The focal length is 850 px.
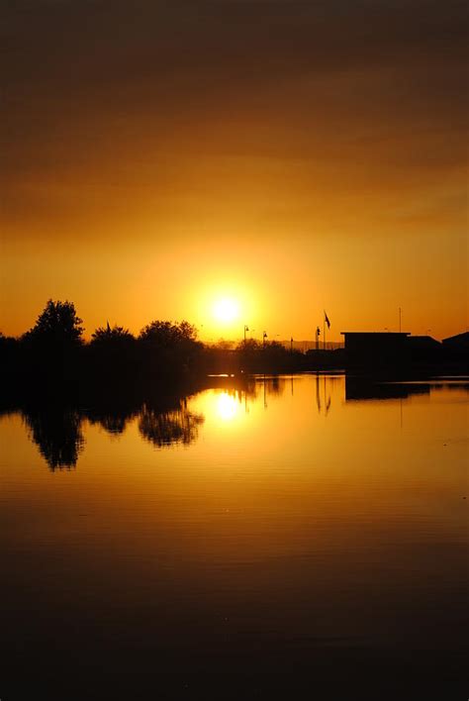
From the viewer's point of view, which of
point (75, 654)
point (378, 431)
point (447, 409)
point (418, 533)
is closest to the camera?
point (75, 654)

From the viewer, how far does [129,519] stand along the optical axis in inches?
785

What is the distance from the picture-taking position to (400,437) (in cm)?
3684

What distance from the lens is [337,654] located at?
11219 mm

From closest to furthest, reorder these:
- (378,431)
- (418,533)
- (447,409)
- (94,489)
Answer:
(418,533) → (94,489) → (378,431) → (447,409)

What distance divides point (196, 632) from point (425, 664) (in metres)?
3.21

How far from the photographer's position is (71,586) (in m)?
14.4

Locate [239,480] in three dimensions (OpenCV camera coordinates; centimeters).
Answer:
(16, 387, 2522)

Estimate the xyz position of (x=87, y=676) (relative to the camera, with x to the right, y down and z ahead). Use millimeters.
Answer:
(-1852, 4109, 10680)

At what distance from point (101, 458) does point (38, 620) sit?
17.9m

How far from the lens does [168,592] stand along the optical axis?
13.9 m

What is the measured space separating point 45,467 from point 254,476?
7.64m

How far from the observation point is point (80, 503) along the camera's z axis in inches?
867

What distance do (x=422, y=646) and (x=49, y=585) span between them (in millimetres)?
6444

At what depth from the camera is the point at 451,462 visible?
1123 inches

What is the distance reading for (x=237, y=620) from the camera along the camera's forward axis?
12.5 meters

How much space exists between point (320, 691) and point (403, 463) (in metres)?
19.0

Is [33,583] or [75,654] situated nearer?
[75,654]

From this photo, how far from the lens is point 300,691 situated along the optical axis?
33.4 ft

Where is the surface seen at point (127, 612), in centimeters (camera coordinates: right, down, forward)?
(-164, 400, 1296)

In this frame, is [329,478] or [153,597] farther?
[329,478]

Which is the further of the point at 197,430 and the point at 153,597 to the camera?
the point at 197,430

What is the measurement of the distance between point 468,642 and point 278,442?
24178 mm
